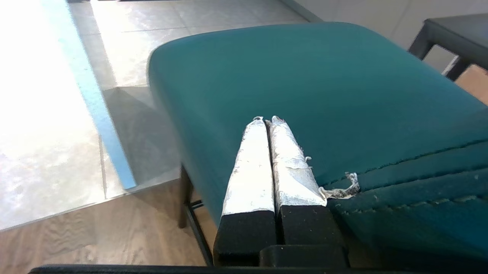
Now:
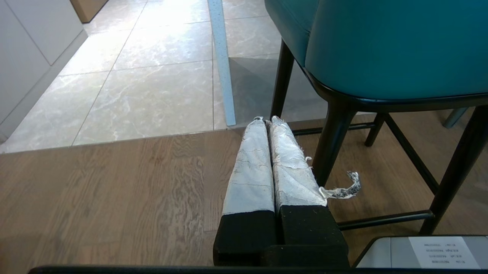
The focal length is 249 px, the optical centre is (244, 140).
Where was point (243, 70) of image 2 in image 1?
[138, 104]
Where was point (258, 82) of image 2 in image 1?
[158, 120]
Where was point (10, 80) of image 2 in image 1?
out of view
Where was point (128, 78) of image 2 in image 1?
out of view
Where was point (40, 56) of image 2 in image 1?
out of view
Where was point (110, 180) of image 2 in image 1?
out of view
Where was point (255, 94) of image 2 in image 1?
[157, 138]
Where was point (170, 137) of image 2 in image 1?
[40, 222]
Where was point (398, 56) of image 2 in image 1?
out of view
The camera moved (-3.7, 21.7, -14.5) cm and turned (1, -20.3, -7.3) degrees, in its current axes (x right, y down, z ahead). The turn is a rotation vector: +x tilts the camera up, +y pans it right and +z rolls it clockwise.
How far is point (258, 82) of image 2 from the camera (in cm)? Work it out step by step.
Same point in image 1: (158, 120)
Lens distortion: small
Corrected for the turn = (158, 120) rotated by (-1, 20.3, 7.3) degrees = (252, 121)
Parallax in y = 121 - 82 = 39 px
Pixels from centre = 121 - 140 = -19 px
Depth = (focal length * move down - pixels from centre * move ahead) / parallax = (249 * 21.7 - (-19) * (-14.5)) / 39 = (5403.3 - 275.5) / 39 = 5127.8 / 39 = 131.5 cm
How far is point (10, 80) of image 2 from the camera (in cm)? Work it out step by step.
Same point in image 1: out of view, so can't triangulate
Depth ≈ 116.1 cm
